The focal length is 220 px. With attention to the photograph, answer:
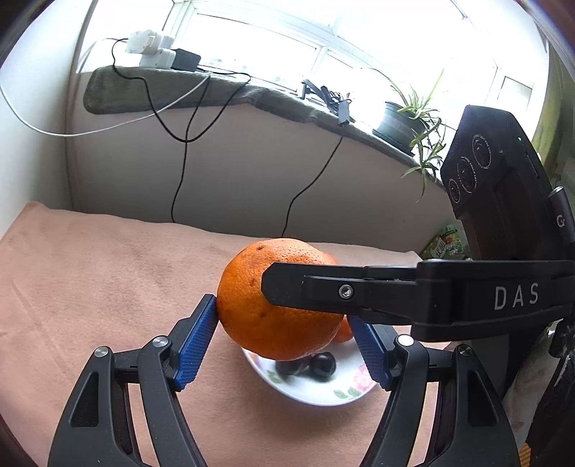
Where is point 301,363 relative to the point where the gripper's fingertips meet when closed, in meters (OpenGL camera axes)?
(0.017, -0.077, -0.045)

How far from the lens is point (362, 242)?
0.628 metres

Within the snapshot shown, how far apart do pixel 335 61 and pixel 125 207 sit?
1.176m

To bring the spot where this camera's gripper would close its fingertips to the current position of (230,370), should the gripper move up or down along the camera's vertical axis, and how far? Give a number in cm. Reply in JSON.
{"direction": "down", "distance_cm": 8.3}

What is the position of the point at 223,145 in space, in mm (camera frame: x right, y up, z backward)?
(-101, 158, -342)

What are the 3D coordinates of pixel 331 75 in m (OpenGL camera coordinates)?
(0.258, 0.878, -0.929)

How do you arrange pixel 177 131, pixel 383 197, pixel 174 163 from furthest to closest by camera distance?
1. pixel 383 197
2. pixel 174 163
3. pixel 177 131

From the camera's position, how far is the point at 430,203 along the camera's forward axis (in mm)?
606

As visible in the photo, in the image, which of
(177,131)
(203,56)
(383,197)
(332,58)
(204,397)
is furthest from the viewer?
(332,58)

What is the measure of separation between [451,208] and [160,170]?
915 mm

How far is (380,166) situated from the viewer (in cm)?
46.2

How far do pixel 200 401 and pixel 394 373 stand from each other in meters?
0.157

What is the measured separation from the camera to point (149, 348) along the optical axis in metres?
0.066

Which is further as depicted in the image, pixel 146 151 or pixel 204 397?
pixel 146 151

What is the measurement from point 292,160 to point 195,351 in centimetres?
37.4

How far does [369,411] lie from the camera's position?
166 millimetres

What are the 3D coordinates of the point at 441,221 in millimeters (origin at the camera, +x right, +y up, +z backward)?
(613, 66, -698)

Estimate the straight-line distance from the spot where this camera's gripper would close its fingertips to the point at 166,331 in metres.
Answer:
0.125

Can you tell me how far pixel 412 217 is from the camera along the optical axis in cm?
62.6

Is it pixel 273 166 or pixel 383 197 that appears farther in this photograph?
pixel 383 197

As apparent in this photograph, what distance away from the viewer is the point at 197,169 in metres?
0.356

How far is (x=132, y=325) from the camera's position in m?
0.158

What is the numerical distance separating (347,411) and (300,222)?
398 mm

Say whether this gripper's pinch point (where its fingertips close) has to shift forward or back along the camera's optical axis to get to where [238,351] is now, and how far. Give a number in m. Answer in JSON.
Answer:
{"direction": "forward", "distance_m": 0.055}

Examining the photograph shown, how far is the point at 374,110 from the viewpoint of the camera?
1067 millimetres

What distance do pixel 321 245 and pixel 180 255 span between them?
8.82 inches

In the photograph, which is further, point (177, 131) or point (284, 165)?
point (284, 165)
